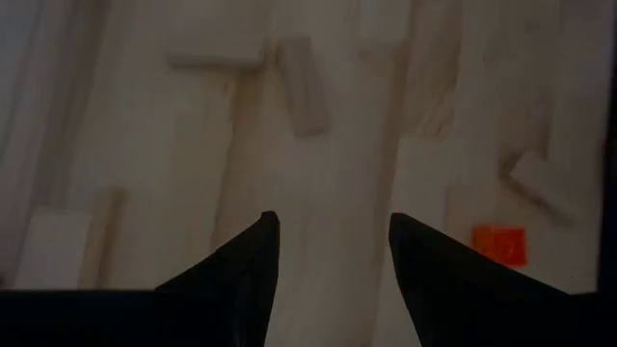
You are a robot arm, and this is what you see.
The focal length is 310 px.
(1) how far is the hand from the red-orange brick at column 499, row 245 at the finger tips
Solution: 19.8cm
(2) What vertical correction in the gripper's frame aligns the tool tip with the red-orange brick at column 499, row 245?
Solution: 8.0cm down
